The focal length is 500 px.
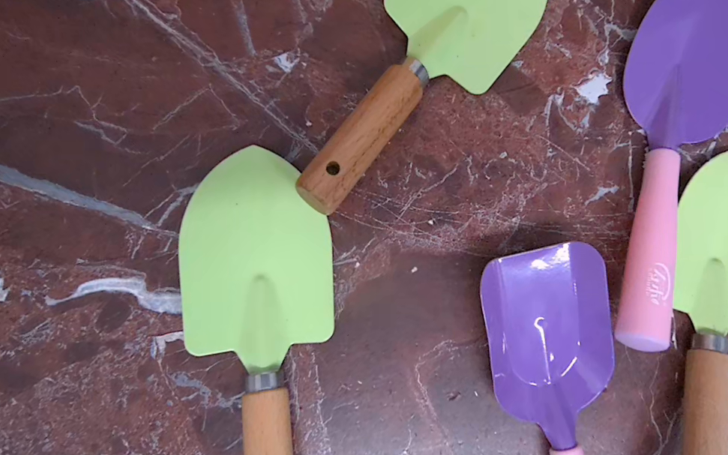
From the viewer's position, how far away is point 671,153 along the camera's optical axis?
0.26 metres

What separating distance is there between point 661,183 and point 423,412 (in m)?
0.17

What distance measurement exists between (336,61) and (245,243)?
103mm

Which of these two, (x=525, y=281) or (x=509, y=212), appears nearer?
(x=525, y=281)

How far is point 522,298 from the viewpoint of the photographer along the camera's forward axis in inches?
9.94

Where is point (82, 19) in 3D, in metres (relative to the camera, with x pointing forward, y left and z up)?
(0.271, 0.141, 0.099)

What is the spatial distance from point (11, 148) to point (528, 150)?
26.5cm

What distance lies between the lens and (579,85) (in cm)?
27.7

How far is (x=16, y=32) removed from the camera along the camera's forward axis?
0.887ft

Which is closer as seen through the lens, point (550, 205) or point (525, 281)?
point (525, 281)

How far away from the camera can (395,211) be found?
272 millimetres

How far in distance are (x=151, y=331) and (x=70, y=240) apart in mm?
58

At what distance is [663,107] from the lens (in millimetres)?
271

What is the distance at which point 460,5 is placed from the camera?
0.898 feet

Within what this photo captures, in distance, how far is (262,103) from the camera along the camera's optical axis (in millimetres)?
272

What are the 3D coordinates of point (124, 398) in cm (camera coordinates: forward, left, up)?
(26.5, 11.6, -7.9)

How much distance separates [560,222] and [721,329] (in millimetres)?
108

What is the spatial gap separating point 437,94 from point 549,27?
0.248 feet

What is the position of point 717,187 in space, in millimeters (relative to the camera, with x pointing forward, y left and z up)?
(272, -206, 21)

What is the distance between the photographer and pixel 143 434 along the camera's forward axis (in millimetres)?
264
